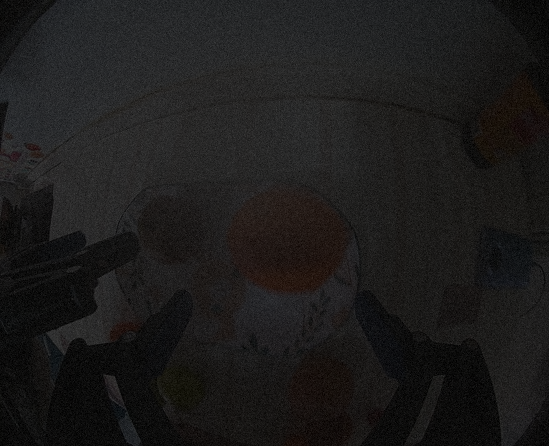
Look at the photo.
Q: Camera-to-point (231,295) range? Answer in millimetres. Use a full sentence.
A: Seen from the camera, point (231,295) lies at a depth of 201 mm.
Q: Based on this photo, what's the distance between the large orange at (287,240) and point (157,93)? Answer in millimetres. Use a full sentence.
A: A string stretched from the large orange at (287,240) to point (157,93) would measure 250 mm.
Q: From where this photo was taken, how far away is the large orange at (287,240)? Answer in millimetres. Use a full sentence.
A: Seen from the camera, the large orange at (287,240) lies at a depth of 123 mm.
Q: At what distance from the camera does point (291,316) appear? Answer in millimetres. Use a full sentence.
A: From the viewpoint of this photo, point (291,316) is 188 mm away.
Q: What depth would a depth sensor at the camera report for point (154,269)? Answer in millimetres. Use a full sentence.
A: The camera is separated from point (154,269) by 220 mm.
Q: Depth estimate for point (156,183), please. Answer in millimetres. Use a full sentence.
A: The scene depth at point (156,183) is 234 mm.
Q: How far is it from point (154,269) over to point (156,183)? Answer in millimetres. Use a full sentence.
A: The vector from point (154,269) to point (156,183) has a length of 107 mm.
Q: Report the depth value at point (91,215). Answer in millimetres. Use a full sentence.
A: The distance between the lens and point (91,215) is 263 mm.
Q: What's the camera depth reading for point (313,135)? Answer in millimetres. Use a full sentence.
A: The distance from the camera to point (313,135) is 201 mm.
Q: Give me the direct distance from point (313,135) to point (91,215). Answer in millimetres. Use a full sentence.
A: Measured point to point, point (313,135) and point (91,215) are 366 mm apart.
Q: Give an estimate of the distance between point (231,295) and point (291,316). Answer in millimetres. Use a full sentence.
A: Between point (231,295) and point (291,316), the distance is 62 mm.
